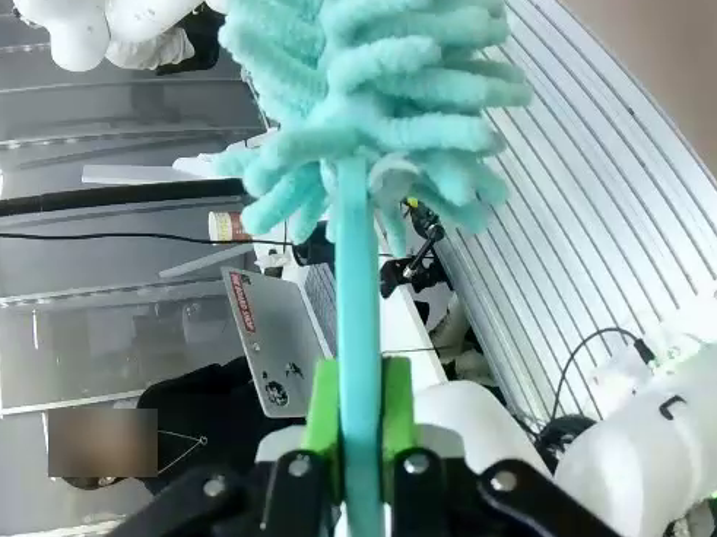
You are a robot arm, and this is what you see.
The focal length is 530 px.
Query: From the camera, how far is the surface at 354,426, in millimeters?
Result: It's roughly 117 millimeters from the lens.
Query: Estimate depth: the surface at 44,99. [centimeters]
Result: Maybe 350 centimeters.
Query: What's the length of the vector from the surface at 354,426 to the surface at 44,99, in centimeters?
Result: Somewhere around 441 centimeters.
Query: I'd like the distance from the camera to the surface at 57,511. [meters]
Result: The depth is 2.41 meters.
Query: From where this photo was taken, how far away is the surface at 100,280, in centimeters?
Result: Approximately 313 centimeters.
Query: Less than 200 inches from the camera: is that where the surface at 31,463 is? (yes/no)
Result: Yes
